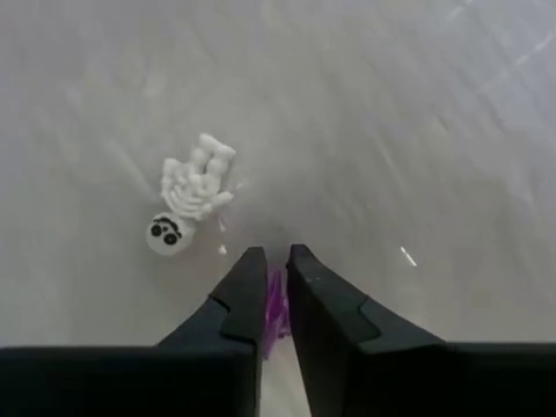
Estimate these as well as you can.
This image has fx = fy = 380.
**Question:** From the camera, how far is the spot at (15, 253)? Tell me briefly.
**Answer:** Close to 4.4 inches.

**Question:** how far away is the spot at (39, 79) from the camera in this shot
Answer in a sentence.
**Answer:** The camera is 4.2 inches from the spot at (39, 79).

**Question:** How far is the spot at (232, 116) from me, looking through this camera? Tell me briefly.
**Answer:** About 4.1 inches.

